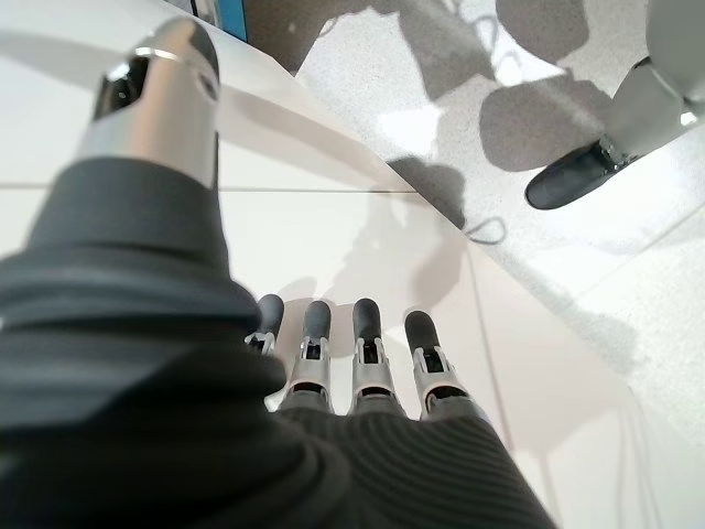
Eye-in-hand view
The z-distance from the camera to the point at (316, 171) is 337 millimetres.
Comparing how far the point at (438, 270) and the point at (673, 231) are from the camera, the nearer is the point at (438, 270).
Seen from the camera, the point at (453, 118) lies at a depth of 592 millimetres.
The point at (486, 49) is at a depth of 560 millimetres.
Measured in 3D, the distance from the point at (316, 171) to the point at (438, 270) is 154 millimetres.
